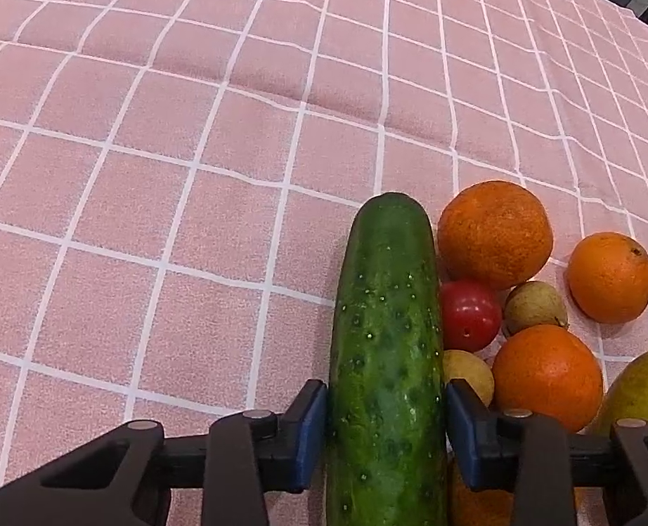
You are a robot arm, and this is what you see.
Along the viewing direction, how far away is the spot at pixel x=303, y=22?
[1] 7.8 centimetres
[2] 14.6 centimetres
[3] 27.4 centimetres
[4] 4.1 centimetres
3
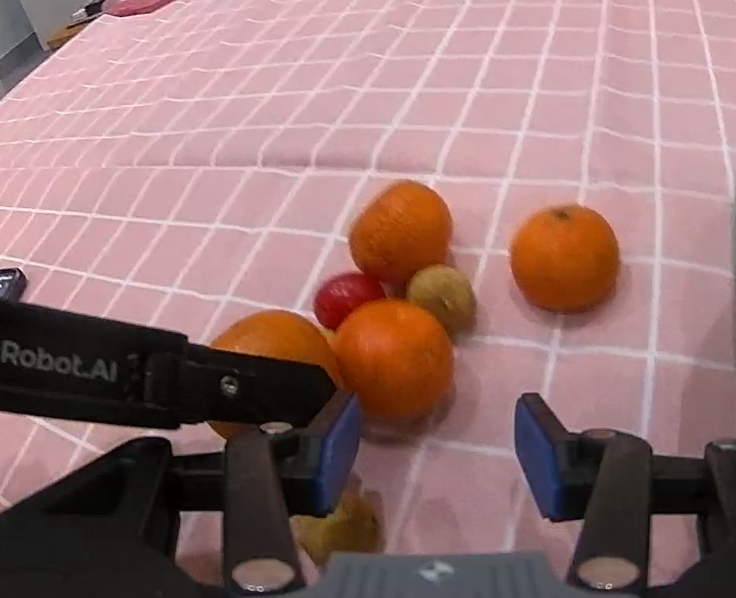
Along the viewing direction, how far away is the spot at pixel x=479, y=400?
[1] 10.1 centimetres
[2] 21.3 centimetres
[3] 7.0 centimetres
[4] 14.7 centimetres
2
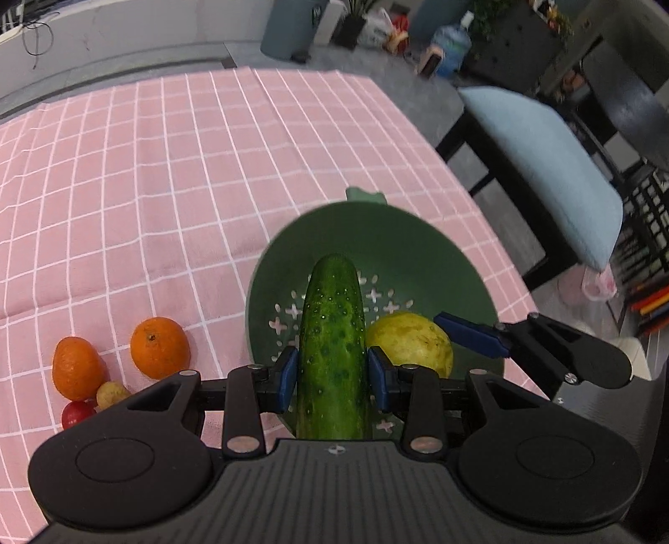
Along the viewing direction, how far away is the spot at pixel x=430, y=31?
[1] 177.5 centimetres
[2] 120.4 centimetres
1
